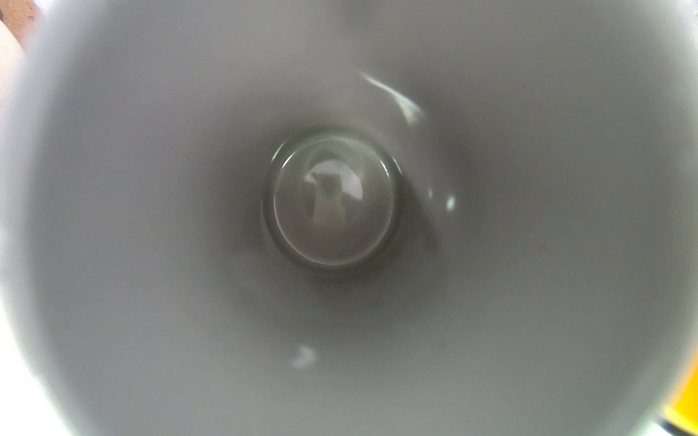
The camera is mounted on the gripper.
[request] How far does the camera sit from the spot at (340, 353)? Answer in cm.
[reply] 8.4
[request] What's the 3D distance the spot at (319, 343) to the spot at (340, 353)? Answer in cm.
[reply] 0.8
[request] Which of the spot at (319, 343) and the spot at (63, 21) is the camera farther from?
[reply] spot at (319, 343)
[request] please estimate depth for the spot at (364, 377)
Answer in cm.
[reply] 7.6
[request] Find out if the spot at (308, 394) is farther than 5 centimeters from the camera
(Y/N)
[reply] Y
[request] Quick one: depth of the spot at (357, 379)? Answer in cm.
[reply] 7.6
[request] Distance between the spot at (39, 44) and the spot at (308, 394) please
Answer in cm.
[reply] 10.7
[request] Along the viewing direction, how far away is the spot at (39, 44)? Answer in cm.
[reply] 5.6
